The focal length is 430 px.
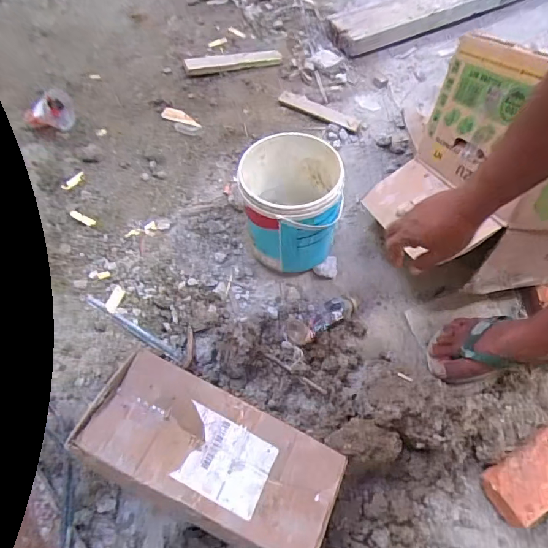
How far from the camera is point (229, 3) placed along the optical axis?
4.063ft

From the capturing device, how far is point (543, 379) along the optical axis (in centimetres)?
77.3

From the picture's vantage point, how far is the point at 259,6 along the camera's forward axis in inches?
49.20

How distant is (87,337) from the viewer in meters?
0.72

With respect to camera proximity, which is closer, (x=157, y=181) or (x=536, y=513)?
(x=536, y=513)

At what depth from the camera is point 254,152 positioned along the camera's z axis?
0.77 m

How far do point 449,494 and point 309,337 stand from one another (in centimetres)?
32.1

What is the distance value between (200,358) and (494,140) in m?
0.60

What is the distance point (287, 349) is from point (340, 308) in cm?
12.1

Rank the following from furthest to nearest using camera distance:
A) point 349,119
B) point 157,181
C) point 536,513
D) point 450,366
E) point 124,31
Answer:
point 124,31, point 349,119, point 157,181, point 450,366, point 536,513

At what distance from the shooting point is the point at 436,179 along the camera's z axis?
801 mm

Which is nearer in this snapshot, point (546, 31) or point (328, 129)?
point (328, 129)

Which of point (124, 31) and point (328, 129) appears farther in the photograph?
point (124, 31)

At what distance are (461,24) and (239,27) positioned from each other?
25.67 inches

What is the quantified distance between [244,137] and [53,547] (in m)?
0.83

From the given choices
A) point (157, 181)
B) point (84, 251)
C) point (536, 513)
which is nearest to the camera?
point (536, 513)

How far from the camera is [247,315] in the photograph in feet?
2.62

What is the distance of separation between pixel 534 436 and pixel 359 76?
901 mm

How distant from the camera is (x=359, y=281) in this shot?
33.44 inches

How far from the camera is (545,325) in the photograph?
66.3 cm

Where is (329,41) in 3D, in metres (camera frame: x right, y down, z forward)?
(0.149, -0.622, 1.155)

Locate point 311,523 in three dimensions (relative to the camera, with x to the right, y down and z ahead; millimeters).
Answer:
(47, 309, 532)

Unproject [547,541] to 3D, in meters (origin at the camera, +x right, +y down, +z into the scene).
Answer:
(0.408, 0.400, 0.644)
